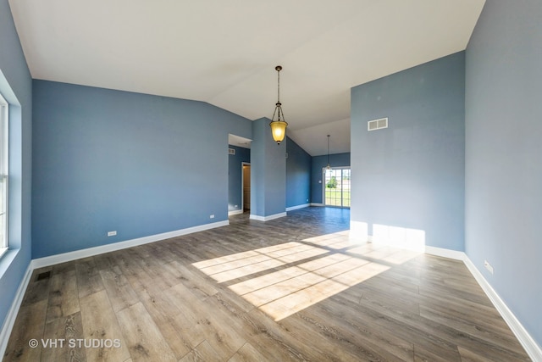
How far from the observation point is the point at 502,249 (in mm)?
2033

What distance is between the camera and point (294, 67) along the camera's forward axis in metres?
3.81

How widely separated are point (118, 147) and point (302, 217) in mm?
5885

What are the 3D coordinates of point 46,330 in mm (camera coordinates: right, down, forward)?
(-2029, 1345, 1785)

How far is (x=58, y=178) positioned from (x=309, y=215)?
697 cm

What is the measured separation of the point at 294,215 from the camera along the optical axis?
25.5 ft

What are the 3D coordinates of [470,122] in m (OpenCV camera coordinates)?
(3.07, -0.90, 3.04)

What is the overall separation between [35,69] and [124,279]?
339 centimetres

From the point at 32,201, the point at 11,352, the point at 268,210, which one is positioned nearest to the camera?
the point at 11,352

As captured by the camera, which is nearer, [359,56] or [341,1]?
[341,1]

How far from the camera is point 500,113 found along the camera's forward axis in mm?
2096

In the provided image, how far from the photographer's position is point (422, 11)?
2551mm

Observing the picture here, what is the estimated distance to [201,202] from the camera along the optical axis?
5.29 metres

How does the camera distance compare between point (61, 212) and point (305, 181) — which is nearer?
point (61, 212)

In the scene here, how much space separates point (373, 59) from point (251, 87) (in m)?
2.53

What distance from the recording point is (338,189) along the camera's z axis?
10.5 meters

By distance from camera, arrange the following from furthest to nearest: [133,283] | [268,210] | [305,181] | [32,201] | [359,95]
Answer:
[305,181], [268,210], [359,95], [32,201], [133,283]

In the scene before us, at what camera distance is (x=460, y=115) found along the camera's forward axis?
3.33 meters

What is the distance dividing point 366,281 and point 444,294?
0.83 metres

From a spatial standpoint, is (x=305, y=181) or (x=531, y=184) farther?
(x=305, y=181)

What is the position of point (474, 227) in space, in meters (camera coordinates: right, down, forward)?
(2.90, 0.66, 2.82)

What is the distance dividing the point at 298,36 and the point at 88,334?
419cm

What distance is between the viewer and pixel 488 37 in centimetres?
240
